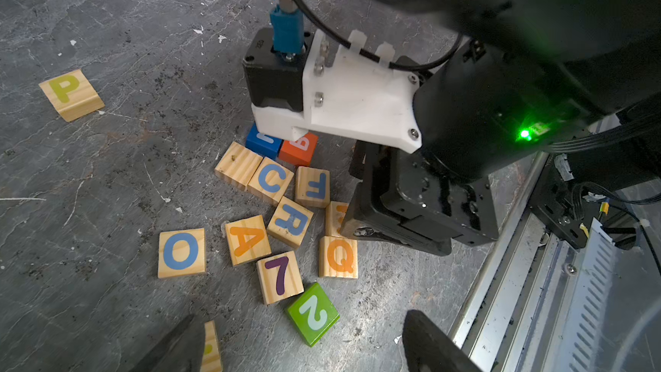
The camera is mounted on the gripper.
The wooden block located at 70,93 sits 24 cm from the gripper's fingertips.
